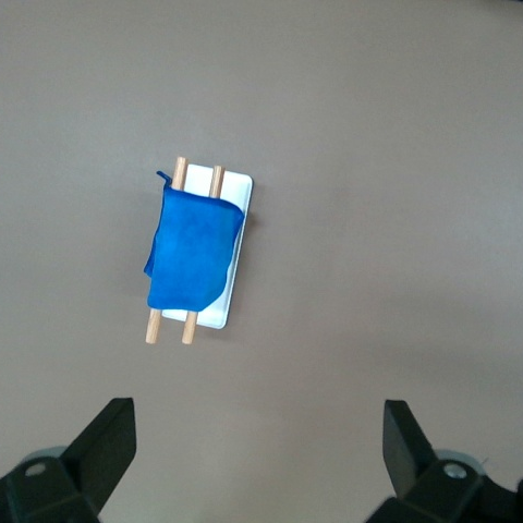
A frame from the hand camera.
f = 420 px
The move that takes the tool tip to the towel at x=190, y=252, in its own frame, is 11.2 centimetres left, 4.7 centimetres up and 38.0 centimetres forward.
